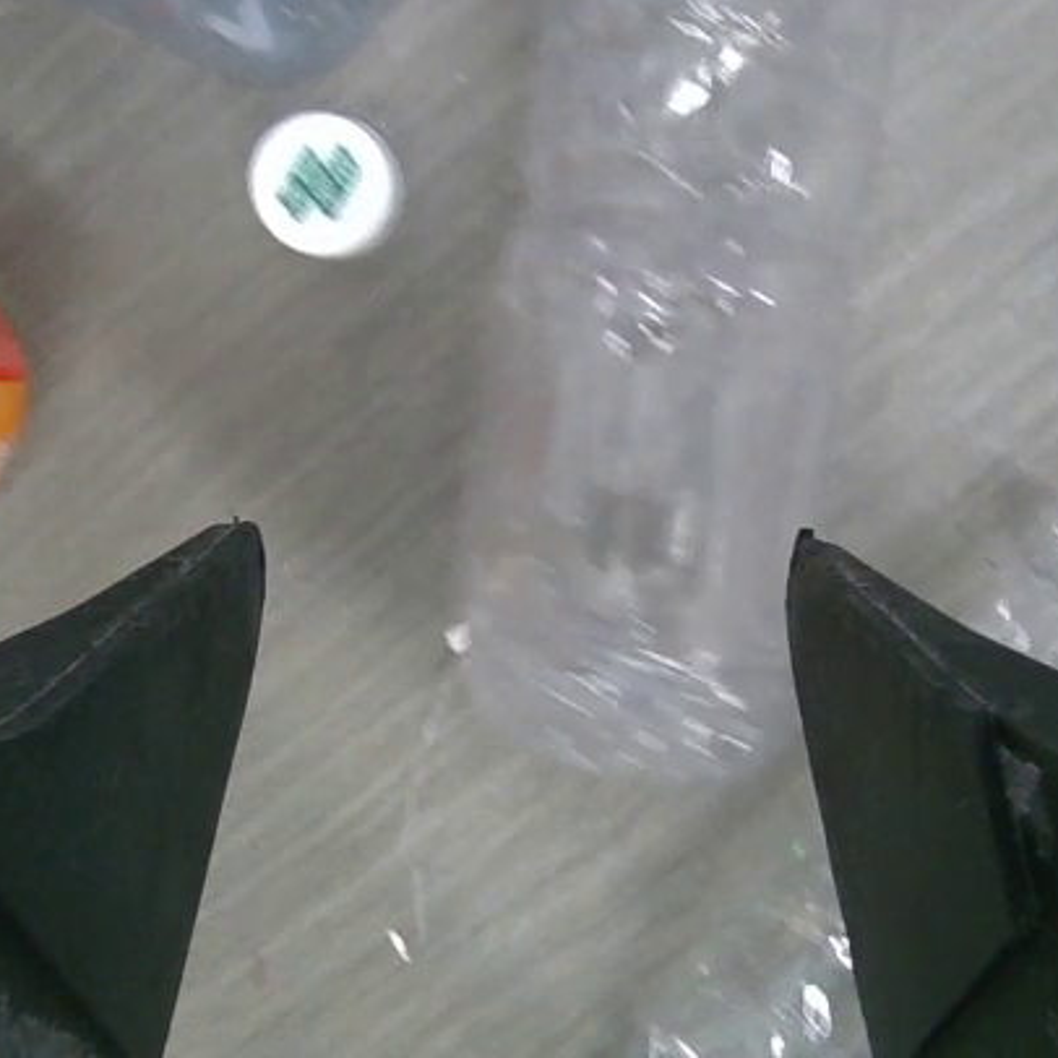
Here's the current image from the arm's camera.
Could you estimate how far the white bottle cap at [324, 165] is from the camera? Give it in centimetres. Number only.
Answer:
23.2
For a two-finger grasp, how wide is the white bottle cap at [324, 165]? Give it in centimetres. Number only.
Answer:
3.1
